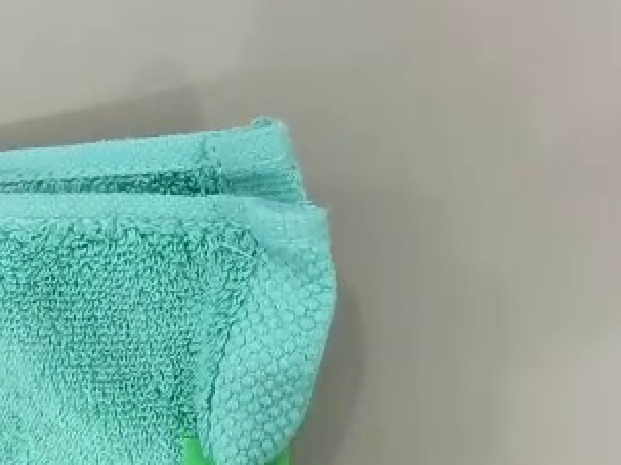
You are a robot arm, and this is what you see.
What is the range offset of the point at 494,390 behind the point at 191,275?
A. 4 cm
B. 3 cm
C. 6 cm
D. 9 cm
A
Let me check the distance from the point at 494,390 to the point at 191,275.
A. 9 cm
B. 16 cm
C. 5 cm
A
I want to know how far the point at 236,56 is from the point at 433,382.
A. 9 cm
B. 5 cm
A
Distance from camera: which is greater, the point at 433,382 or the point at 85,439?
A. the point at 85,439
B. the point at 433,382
B
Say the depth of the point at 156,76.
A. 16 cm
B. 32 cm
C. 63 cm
A
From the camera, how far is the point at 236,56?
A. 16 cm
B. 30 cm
A
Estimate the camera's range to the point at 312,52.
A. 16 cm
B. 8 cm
A
